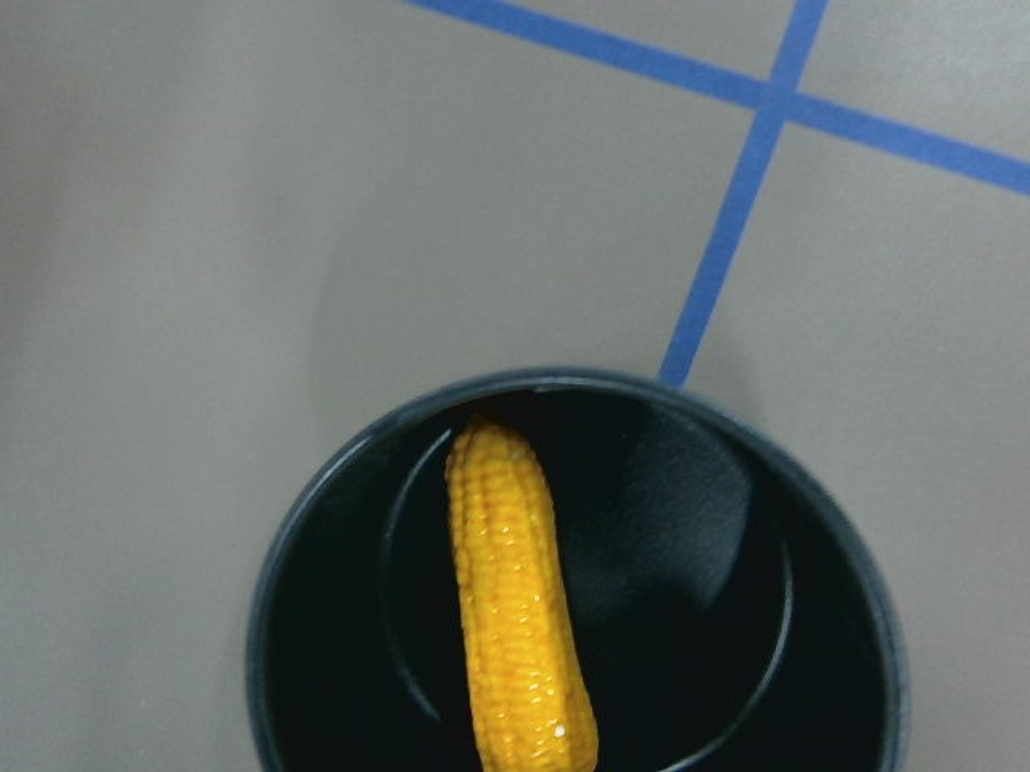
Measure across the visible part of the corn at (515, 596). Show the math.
True span ~ 3.4 cm
Endpoints: (461, 603), (563, 590)
Apparent span = sqrt((563 - 461)**2 + (603 - 590)**2) = 103 px
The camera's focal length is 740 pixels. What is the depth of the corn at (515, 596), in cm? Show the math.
Depth = focal length * true span / apparent span = 740 * 3.4 / 103 = 24.4 cm
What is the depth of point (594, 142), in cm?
26.5
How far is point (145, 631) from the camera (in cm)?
30.7
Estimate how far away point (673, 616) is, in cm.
27.2
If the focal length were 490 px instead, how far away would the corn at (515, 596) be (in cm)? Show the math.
Depth = focal length * true span / apparent span = 490 * 3.4 / 103 = 16.2 cm
